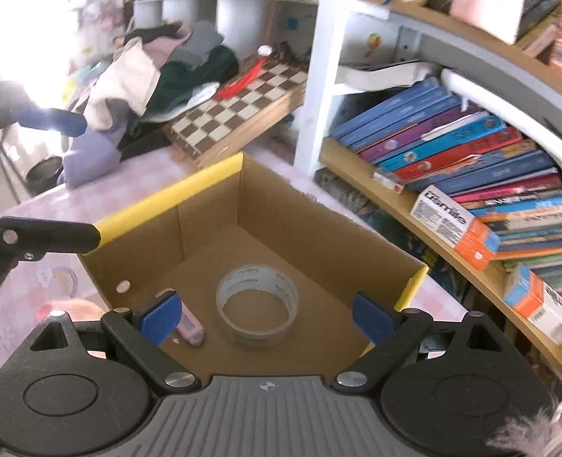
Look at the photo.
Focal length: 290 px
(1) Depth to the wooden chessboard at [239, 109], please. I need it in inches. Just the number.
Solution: 18.7
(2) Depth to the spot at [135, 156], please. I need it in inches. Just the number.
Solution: 19.7
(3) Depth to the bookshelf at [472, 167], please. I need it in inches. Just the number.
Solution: 14.1
